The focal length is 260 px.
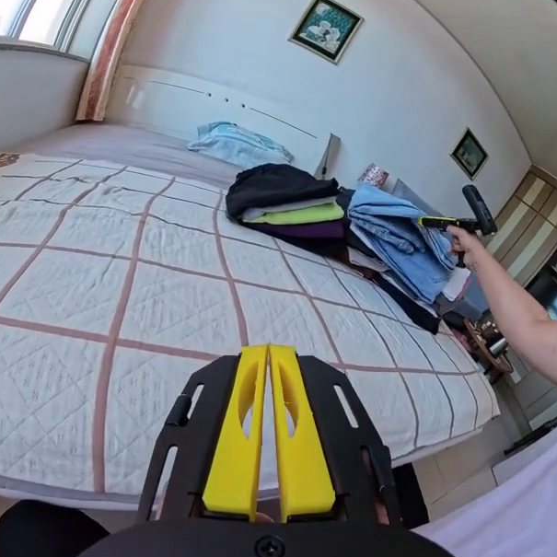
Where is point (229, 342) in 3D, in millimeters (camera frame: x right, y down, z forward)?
(-75, 96, 379)

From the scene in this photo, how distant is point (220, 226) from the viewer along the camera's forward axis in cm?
74.2

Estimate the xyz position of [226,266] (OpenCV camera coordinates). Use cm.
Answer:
(-11.4, -2.9, 56.7)

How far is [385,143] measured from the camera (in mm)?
2580

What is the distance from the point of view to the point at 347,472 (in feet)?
0.186

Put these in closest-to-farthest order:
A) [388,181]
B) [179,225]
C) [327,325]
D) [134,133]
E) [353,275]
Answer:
[327,325]
[179,225]
[353,275]
[134,133]
[388,181]

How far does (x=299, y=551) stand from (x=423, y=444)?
627 mm

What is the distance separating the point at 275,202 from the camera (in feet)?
2.621

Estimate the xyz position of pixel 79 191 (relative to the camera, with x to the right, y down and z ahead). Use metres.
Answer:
(-0.549, -0.291, 0.600)

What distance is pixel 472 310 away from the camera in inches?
120.56

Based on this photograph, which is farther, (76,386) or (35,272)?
(35,272)

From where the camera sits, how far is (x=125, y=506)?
19.5 cm

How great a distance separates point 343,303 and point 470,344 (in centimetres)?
228.1

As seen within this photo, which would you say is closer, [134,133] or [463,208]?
[134,133]

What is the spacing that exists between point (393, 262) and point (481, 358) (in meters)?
2.239

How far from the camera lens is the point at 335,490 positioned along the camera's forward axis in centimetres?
5.3

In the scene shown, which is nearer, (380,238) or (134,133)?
(380,238)

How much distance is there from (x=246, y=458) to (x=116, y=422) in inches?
9.74

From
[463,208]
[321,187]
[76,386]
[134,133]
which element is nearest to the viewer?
[76,386]

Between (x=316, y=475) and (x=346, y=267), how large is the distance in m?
0.947

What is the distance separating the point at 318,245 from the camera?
896 mm

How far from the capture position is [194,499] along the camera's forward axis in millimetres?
47

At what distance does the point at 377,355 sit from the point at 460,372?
0.457 metres
